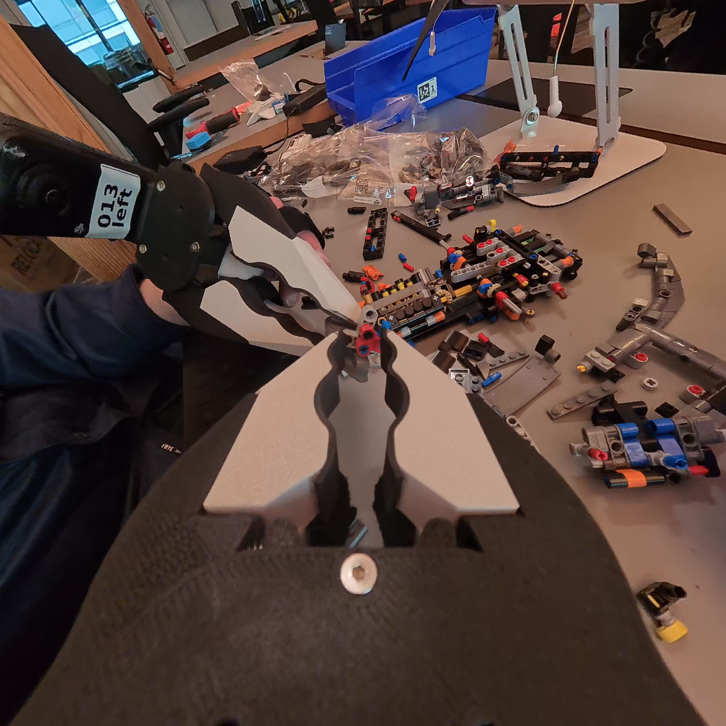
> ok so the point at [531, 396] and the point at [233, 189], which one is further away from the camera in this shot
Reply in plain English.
Looking at the point at [531, 396] and the point at [233, 189], the one further back is the point at [531, 396].
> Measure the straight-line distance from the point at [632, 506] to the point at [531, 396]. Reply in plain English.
The point at [632, 506] and the point at [531, 396] are 7.9 cm apart.
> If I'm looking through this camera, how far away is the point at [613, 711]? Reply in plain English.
From the viewpoint of this photo, the point at [613, 711] is 3.7 cm away.
